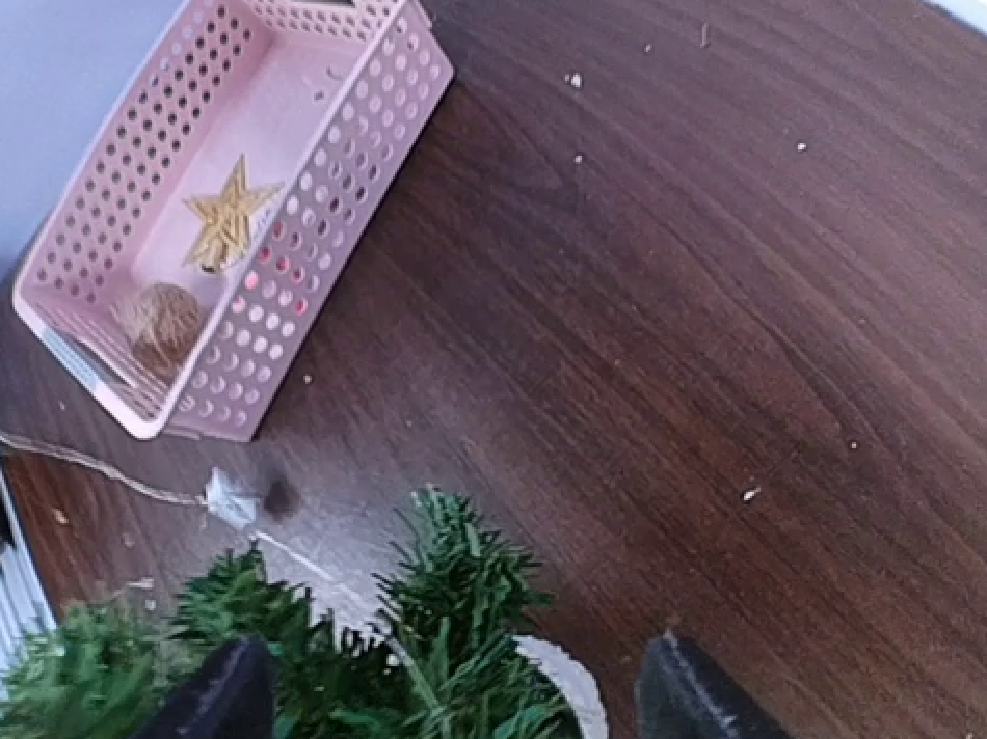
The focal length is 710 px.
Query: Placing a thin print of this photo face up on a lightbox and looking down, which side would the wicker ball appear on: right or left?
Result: left
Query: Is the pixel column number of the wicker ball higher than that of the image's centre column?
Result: no
